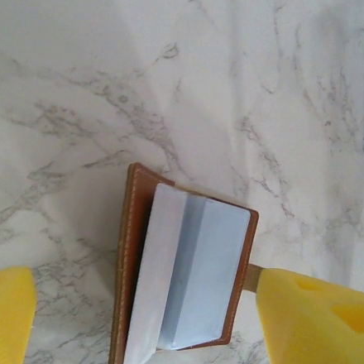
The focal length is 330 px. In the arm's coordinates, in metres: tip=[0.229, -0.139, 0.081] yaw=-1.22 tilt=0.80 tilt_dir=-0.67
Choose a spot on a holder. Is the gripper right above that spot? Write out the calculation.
Holder: at (127, 260)
Going straight down, the gripper lands at: (43, 231)
Offset right in the picture ≈ 0.020 m
Offset up in the picture ≈ -0.007 m
Picture right, in the arm's axes = (cos(yaw), sin(yaw)) = (cos(-1.22), sin(-1.22)) = (0.344, -0.939)
Picture up, in the arm's axes = (-sin(yaw), cos(yaw)) = (0.939, 0.344)
Move = offset right * picture right + offset up * picture up = 0.020 * (0.344, -0.939) + (-0.007) * (0.939, 0.344) = (0.000, -0.021) m
New position = tip + move = (0.229, -0.139) + (0.000, -0.021) = (0.229, -0.160) m
Length of the move = sqrt(0.000^2 + (-0.021)^2) = 0.021 m
Lined up (within 0.02 m)? 0.021 >= 0.02, so no
